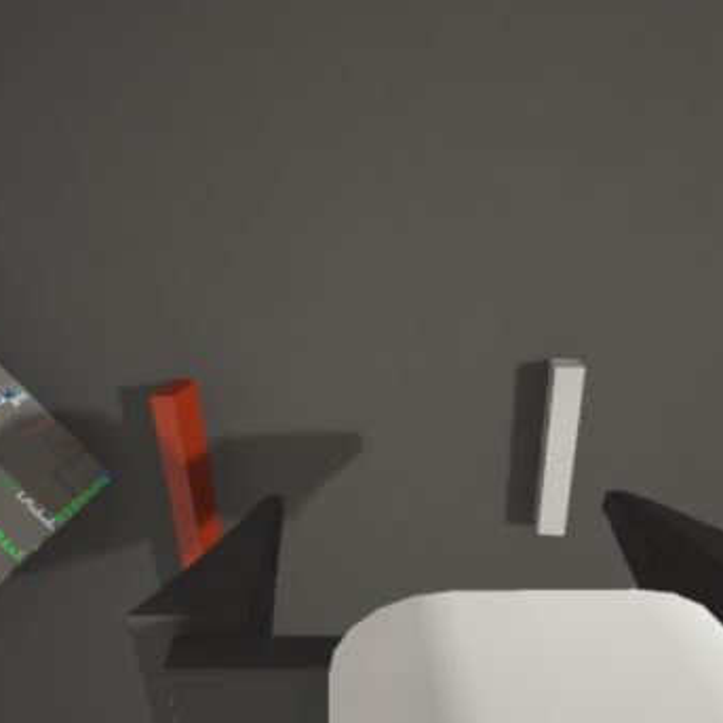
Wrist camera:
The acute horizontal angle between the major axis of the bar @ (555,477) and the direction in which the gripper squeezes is 88 deg.
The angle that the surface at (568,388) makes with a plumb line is 90 deg.
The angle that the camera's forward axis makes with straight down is 20 deg.
